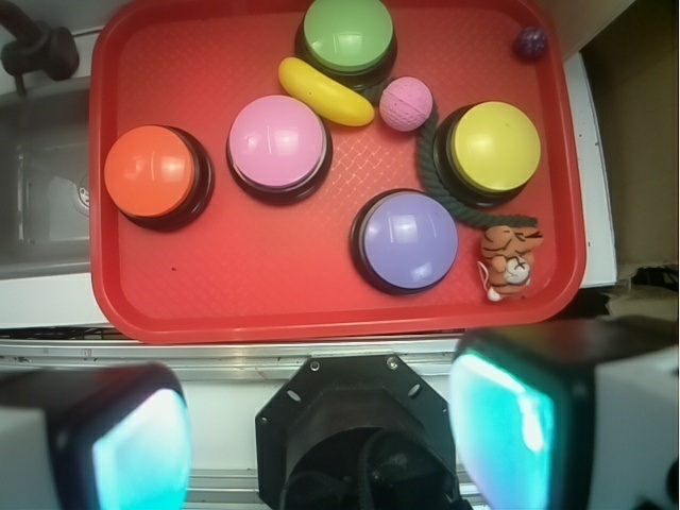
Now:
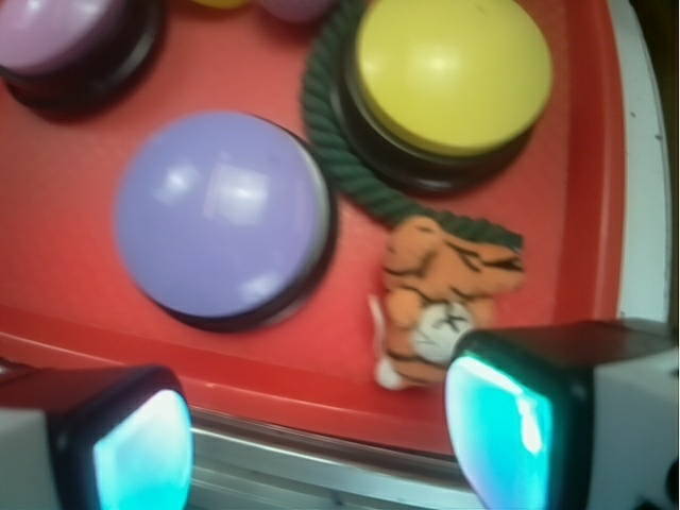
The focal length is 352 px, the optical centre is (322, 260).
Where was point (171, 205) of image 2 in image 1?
[395, 243]
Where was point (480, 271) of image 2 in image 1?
[524, 240]
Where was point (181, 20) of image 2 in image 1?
[337, 137]
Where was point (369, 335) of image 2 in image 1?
[476, 280]
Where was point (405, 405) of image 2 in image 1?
[501, 307]
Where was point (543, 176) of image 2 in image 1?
[540, 184]
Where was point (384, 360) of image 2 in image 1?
[491, 288]
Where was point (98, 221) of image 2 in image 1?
[328, 257]
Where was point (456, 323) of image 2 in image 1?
[523, 265]
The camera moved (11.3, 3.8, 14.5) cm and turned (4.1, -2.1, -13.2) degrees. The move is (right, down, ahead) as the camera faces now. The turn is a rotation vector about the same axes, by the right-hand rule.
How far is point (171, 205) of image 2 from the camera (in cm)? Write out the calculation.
Same point in image 1: (395, 243)
Lens distortion: small
Without the rotation = (395, 243) rotated by (-4.1, 2.1, 13.2) degrees = (408, 287)
Disparity in x = 408 - 171 = 237 px
Pixels from centre = 408 - 322 = 86 px
Depth = (focal length * move right - pixels from centre * move ahead) / disparity = (352 * 11.3 - 86 * 14.5) / 237 = (3977.6 - 1247) / 237 = 2730.6 / 237 = 11.5 cm
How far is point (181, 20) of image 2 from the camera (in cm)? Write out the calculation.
Same point in image 1: (337, 137)
Lens distortion: too large to triangulate
Depth ~ 16.0 cm
